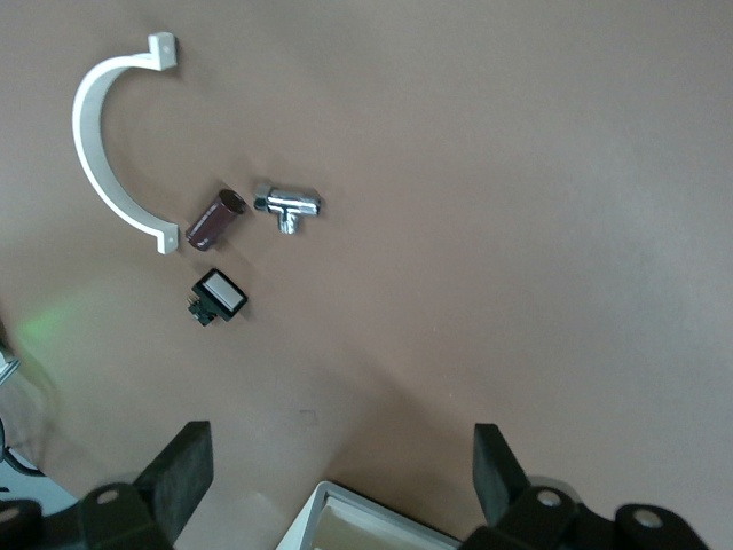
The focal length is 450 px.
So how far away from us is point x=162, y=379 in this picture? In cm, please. 55.9
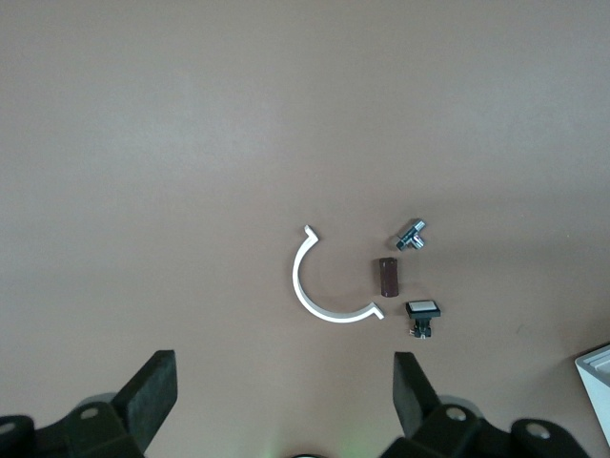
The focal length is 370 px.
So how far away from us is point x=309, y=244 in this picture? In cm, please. 60.3
